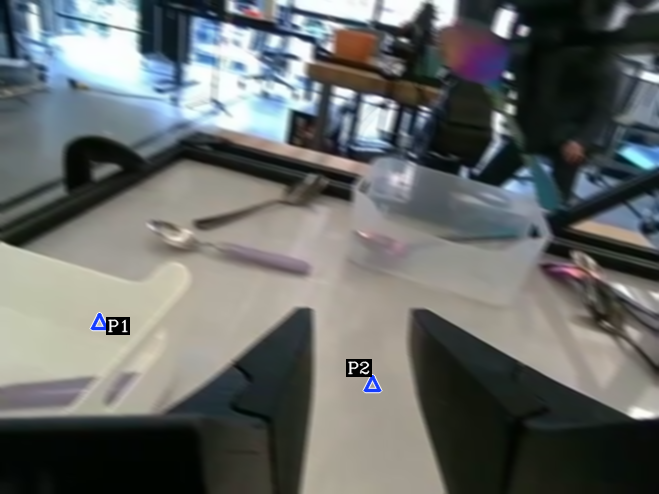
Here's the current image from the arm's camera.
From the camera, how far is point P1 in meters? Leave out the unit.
0.301
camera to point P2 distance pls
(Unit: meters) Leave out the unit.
0.336
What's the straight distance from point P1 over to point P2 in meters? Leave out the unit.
0.201
